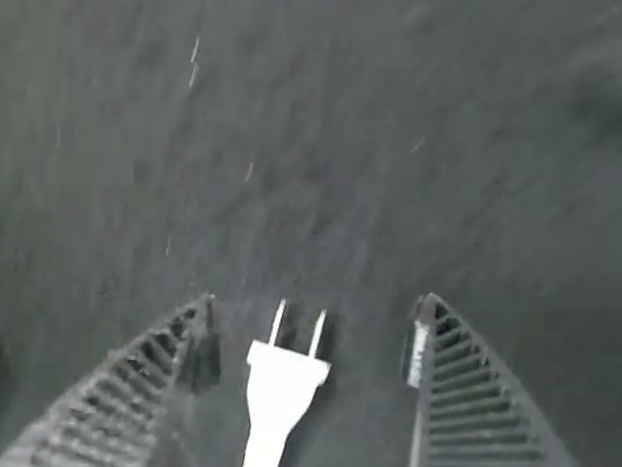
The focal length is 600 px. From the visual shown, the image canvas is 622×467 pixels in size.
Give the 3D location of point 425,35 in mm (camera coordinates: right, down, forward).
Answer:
(40, -70, 216)

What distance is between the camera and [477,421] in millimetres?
97

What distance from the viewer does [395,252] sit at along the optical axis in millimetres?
198

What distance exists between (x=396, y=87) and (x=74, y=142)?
0.118m

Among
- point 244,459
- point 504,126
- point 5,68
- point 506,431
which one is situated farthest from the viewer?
point 5,68

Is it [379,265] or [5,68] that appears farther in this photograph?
[5,68]

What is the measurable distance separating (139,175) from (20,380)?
0.265ft

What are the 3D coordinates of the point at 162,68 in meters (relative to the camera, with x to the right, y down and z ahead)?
(-0.055, -0.062, 0.221)

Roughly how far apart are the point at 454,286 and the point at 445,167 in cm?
4.0

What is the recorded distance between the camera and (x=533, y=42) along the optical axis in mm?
212

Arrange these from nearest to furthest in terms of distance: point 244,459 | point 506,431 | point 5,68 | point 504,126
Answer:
1. point 506,431
2. point 244,459
3. point 504,126
4. point 5,68

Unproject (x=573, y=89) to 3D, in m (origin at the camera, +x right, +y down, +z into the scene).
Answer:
(0.086, -0.047, 0.207)

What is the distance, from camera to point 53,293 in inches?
7.97

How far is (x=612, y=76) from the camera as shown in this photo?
20.7 centimetres

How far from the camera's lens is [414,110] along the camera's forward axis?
0.209 m

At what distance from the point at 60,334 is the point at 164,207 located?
56 mm

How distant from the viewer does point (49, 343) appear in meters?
0.198

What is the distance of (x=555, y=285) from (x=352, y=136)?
0.261 feet

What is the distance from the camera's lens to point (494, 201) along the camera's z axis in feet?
0.654

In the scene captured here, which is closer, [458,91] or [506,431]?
[506,431]

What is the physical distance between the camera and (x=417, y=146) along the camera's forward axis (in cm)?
20.6

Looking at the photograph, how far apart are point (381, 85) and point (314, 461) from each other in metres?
0.126
